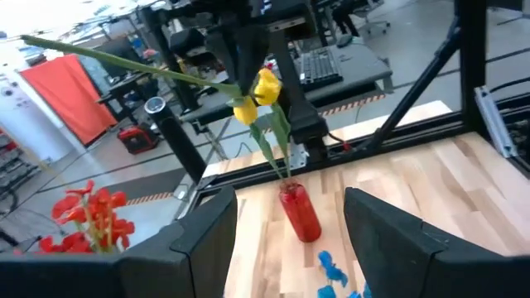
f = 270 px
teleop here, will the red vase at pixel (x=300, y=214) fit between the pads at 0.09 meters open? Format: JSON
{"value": true}

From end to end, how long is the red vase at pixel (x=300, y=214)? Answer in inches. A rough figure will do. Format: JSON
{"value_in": 5}

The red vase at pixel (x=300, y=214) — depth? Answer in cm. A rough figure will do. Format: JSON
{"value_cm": 50}

